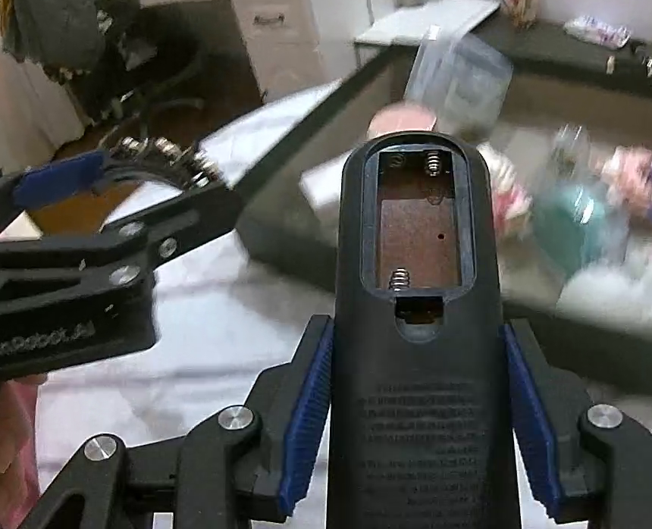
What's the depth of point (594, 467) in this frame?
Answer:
6.2 cm
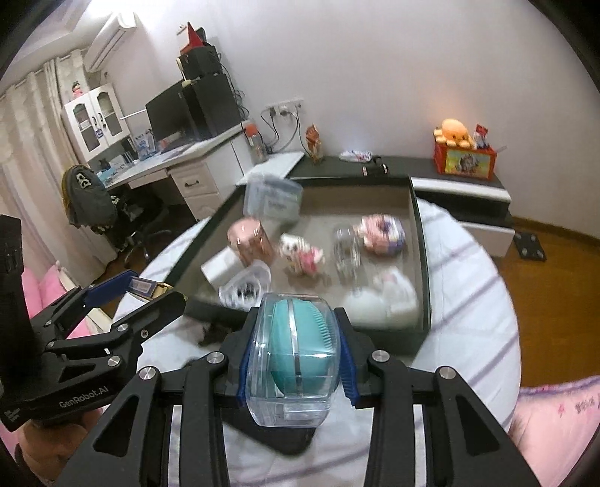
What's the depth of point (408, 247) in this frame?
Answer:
26.3 cm
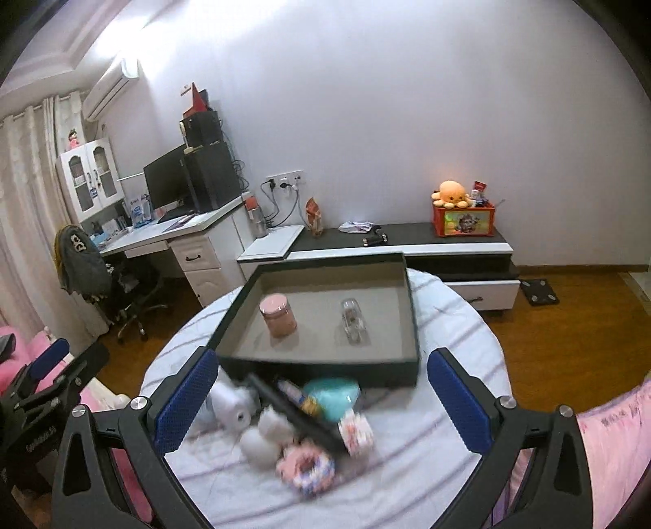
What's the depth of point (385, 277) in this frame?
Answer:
44.6 cm
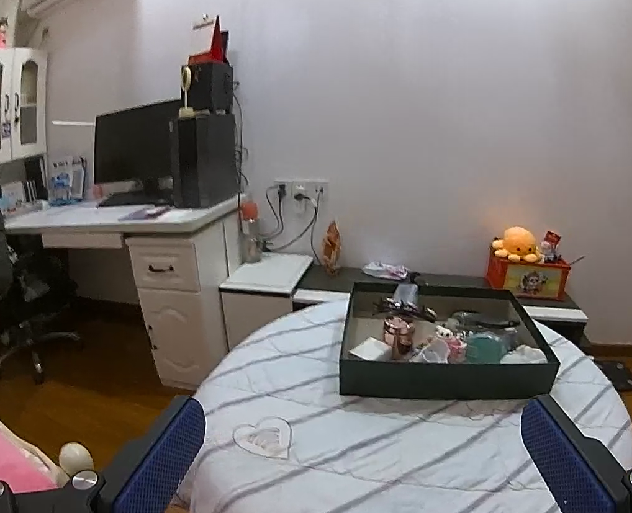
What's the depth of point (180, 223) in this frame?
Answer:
126.0 cm
